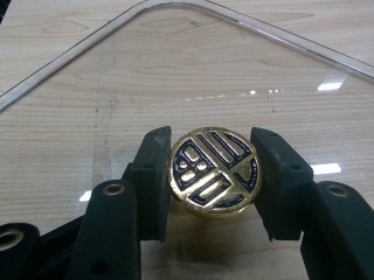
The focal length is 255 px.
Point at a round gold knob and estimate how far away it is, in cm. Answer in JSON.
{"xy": [215, 170], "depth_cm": 7.5}
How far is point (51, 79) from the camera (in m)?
0.157
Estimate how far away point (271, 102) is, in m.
0.148
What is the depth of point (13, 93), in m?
0.150
